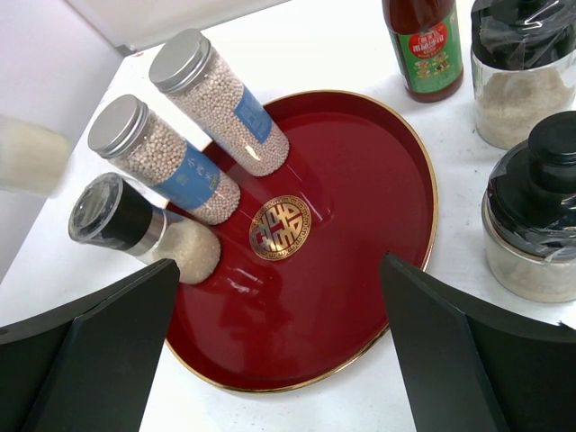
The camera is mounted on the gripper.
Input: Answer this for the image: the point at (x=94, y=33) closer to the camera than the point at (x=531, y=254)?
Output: No.
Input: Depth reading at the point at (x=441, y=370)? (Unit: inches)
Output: 3.5 inches.
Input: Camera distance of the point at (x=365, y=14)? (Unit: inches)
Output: 17.1 inches.
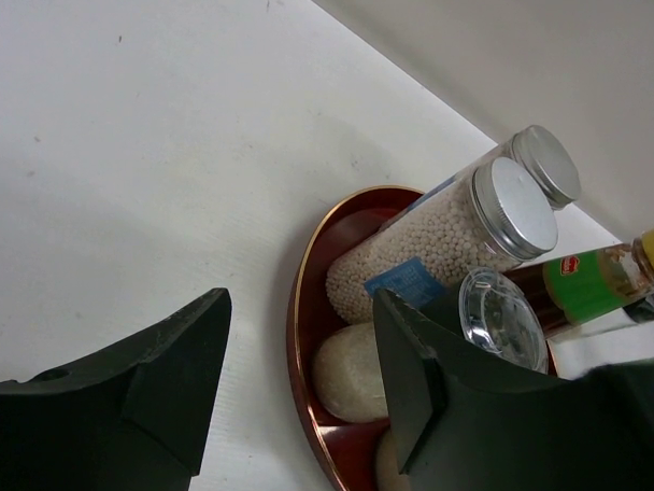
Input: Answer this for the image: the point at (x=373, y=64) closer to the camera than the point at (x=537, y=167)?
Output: No.
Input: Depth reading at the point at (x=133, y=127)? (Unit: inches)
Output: 11.1 inches.
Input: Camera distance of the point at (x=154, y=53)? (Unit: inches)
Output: 12.6 inches.
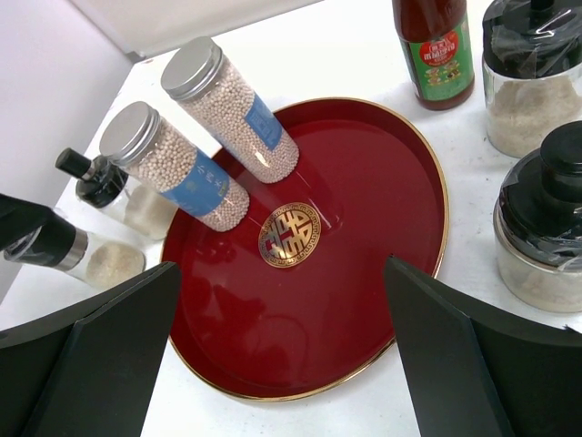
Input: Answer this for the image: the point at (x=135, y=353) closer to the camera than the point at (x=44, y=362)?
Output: No.
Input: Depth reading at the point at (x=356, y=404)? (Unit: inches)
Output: 10.2 inches.
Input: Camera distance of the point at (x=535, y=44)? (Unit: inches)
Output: 7.9 inches.
